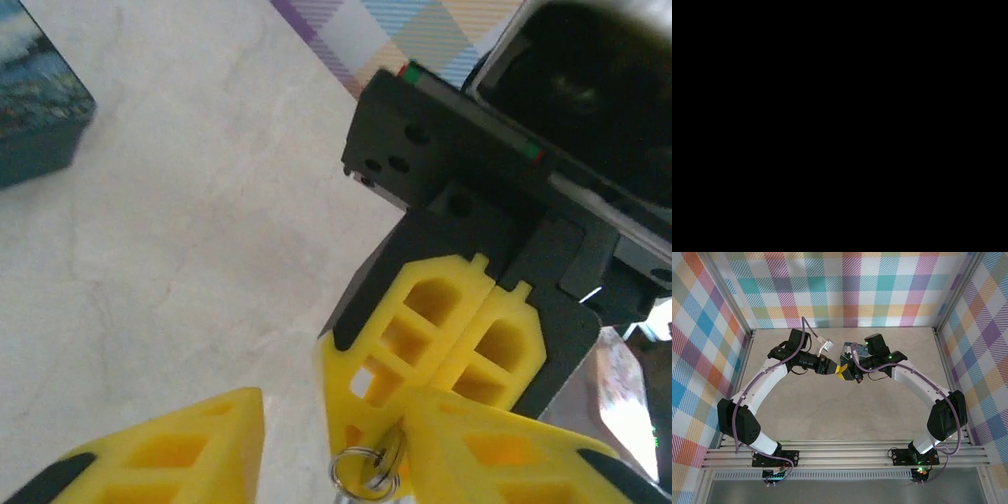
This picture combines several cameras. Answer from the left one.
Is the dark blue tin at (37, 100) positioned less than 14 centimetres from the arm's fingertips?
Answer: no
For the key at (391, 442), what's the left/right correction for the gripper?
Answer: 0.5 inches to the right
